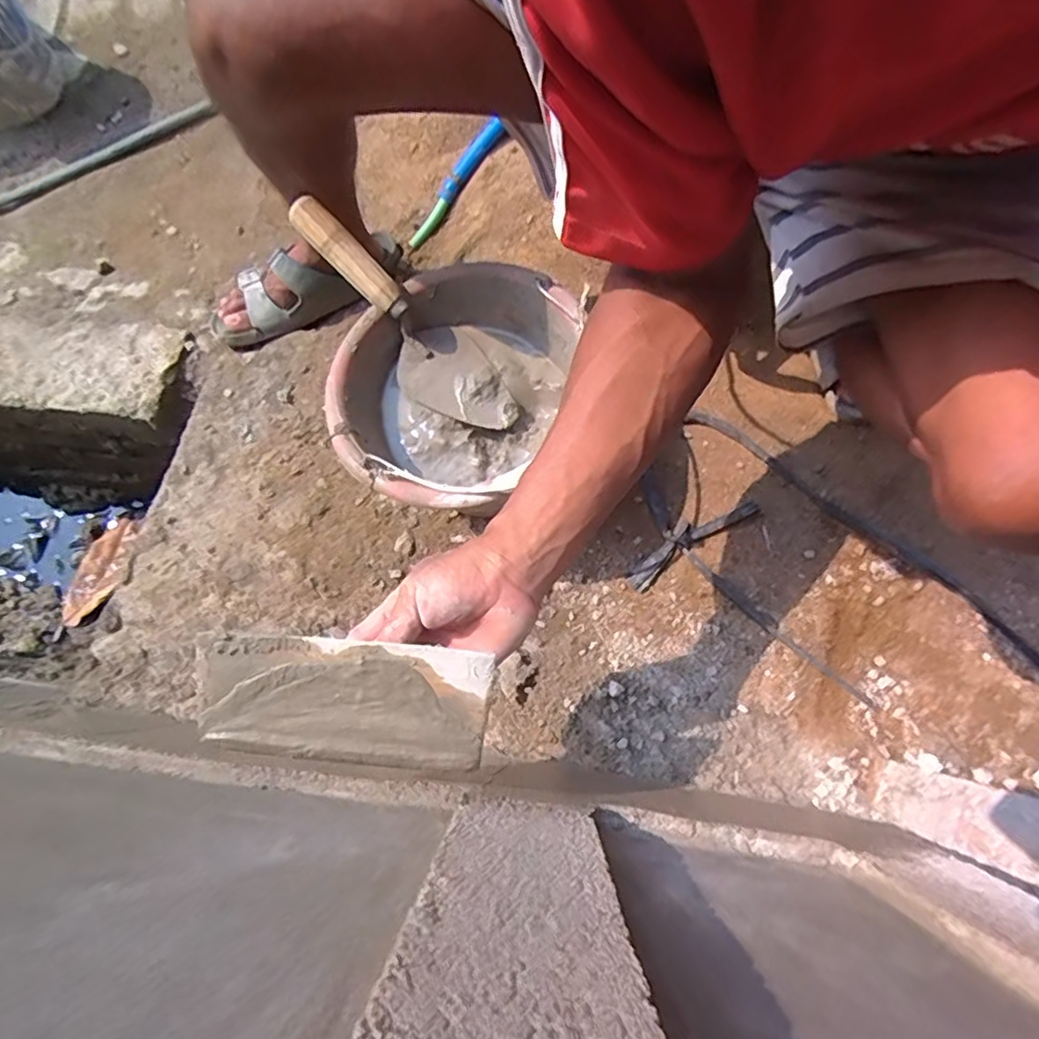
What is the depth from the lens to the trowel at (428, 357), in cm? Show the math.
Edges: (288, 217), (528, 401)
True size across the line of sight ≈ 29.0 cm
Apparent size = √((528 − 288)² + (401 − 217)²) = 302 px
Focal length ≈ 620 px
Distance from the camera = focal length × true size / apparent size = 620 × 29.0 / 302 = 59.5 cm
